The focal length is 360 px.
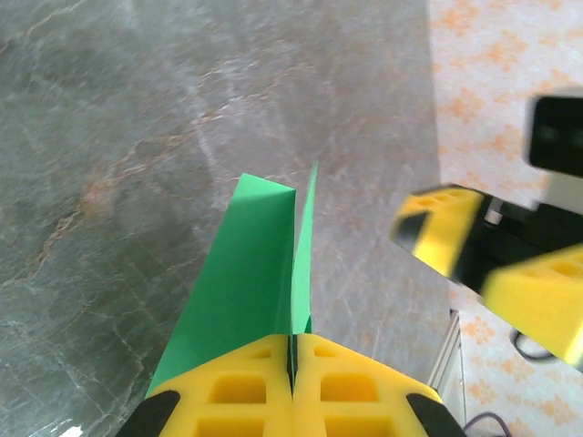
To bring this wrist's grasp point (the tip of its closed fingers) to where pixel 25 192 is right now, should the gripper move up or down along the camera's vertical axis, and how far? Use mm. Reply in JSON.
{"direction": "up", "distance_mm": 44}

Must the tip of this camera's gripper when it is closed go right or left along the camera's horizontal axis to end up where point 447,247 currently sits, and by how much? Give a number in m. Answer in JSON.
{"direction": "right", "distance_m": 0.099}

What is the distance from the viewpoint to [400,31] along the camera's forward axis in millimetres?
435

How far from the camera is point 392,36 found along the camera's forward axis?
0.411m

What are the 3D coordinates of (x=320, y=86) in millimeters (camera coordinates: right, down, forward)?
(26, -104, 279)

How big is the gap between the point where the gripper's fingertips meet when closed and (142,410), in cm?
4.4

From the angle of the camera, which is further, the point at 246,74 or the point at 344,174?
the point at 344,174

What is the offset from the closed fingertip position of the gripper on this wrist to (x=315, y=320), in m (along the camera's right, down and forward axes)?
(0.020, 0.041, 0.177)

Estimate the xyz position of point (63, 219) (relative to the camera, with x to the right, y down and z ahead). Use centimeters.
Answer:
(-8.2, 0.0, 13.0)

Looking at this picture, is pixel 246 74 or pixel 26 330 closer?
pixel 26 330

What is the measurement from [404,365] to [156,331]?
0.368m

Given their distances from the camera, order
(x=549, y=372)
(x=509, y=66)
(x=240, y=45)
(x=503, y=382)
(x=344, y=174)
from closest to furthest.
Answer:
(x=240, y=45), (x=344, y=174), (x=509, y=66), (x=549, y=372), (x=503, y=382)

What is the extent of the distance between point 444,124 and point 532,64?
0.487ft

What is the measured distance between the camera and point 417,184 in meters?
0.486

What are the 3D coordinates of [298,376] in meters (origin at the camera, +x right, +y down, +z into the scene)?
(0.002, 0.030, 0.068)

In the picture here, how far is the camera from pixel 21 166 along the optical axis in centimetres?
11.9

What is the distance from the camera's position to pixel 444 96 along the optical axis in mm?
620

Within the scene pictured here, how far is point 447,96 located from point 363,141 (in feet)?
1.210

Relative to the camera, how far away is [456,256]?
0.228 meters

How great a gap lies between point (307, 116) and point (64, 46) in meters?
0.165

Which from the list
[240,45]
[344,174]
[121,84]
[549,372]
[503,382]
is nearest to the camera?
[121,84]

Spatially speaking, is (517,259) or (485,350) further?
(485,350)

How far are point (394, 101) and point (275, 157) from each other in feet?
0.808

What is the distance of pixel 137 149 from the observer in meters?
0.153

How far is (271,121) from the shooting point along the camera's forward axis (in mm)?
229

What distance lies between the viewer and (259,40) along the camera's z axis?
0.219 meters

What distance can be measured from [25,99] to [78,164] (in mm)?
26
